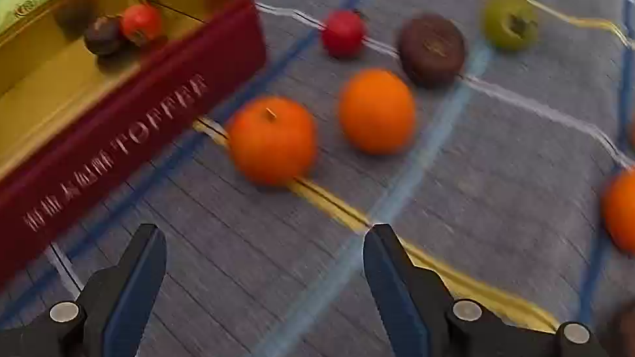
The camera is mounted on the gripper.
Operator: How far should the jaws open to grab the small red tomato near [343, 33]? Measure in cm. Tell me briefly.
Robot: In reality, the small red tomato near [343, 33] is 2.6cm wide.
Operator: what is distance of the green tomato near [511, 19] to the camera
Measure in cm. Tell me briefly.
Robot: Along the camera's viewing axis, the green tomato near [511, 19] is 19.8cm out.
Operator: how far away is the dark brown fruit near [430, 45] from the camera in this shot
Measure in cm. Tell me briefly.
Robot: The estimated depth of the dark brown fruit near [430, 45] from the camera is 19.8cm.
